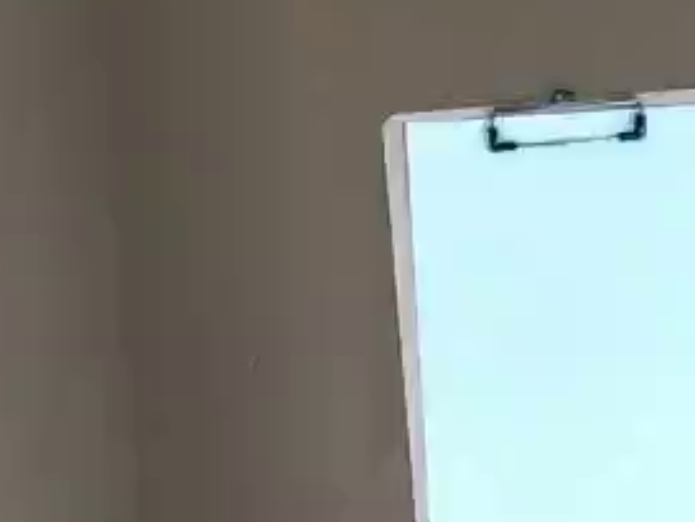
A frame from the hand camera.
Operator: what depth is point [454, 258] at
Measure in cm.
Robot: 62.2 centimetres
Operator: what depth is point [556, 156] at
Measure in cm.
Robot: 62.8 centimetres
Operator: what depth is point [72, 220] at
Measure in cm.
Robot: 61.0 centimetres
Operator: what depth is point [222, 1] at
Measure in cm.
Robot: 62.2 centimetres
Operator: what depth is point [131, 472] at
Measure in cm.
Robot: 60.4 centimetres
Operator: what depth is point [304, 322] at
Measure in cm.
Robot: 61.5 centimetres
